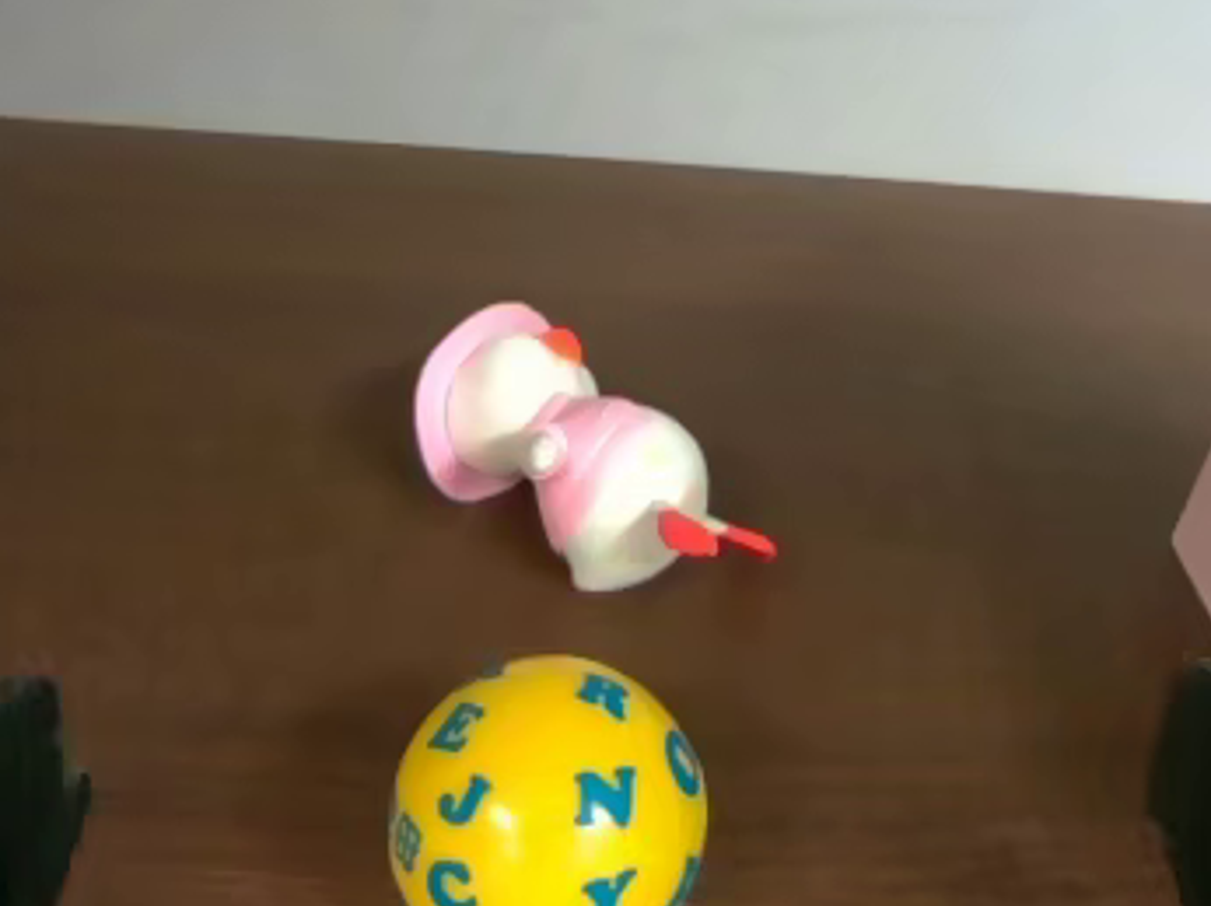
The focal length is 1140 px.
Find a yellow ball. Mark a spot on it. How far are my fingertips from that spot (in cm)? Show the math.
Where the fingertips would meet: at (616, 730), depth: about 9.5 cm
Yellow ball: at (547, 802), depth: about 22.3 cm
Ahead = object depth - fingertip depth = 22.3 - 9.5 = 12.8 cm
Right of the fingertips: about -1.5 cm
Down from the fingertips: about 5.9 cm
Total distance = sqrt(ahead^2 + right^2 + down^2) = sqrt(12.8^2 + (-1.5)^2 + 5.9^2) = 14.2 cm
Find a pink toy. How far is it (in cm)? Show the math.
Pixel: (519, 418)
Opposite edges: (434, 350), (673, 555)
Span in pixels = sqrt((673 - 434)^2 + (555 - 350)^2) = 315 px
True span: about 10.0 cm
Depth = focal length * true span / span in pixels = 1140 * 10.0 / 315 = 36.2 cm
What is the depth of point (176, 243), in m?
0.508
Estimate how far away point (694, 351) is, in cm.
46.2
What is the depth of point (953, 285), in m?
0.526
